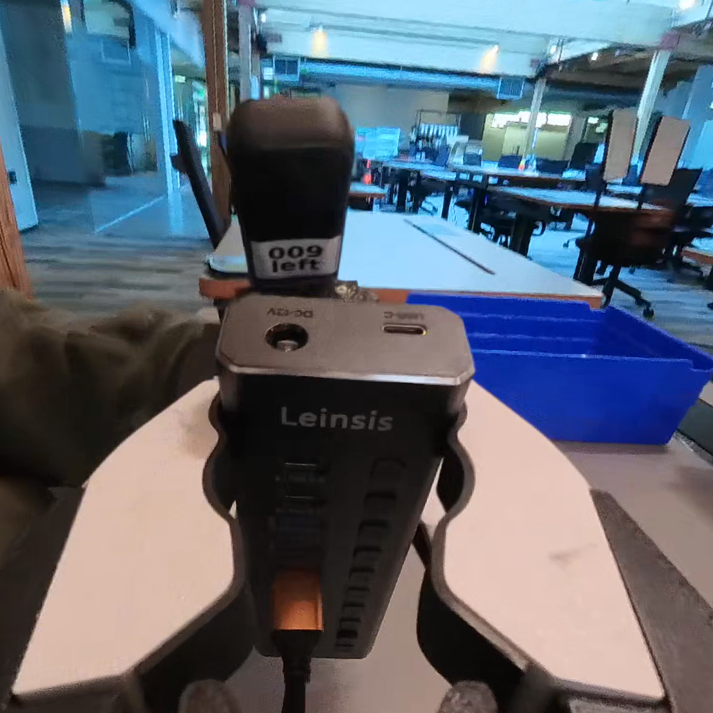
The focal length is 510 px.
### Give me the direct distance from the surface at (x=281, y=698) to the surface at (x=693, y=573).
12.6 inches

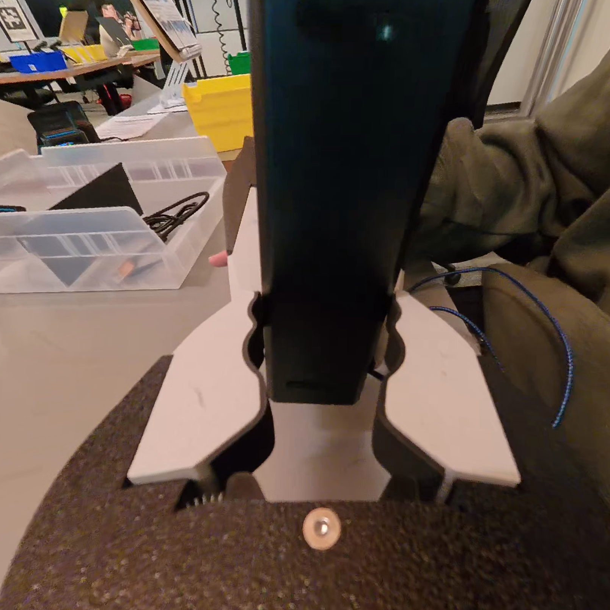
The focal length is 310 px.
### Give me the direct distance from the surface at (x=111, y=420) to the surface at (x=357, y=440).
6.6 inches

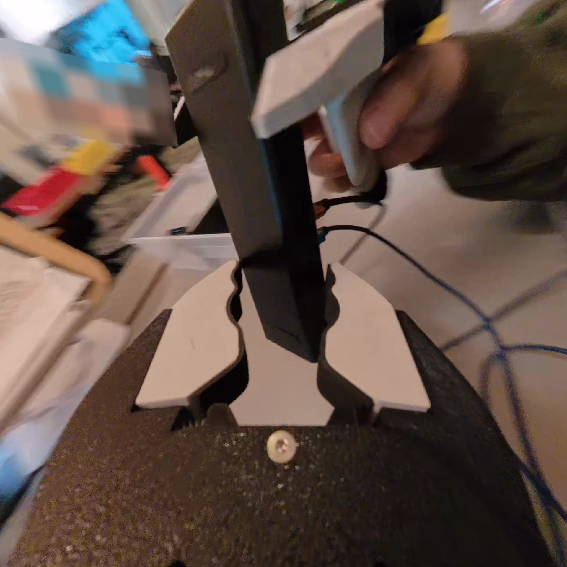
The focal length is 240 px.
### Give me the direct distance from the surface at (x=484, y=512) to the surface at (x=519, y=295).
9.2 inches

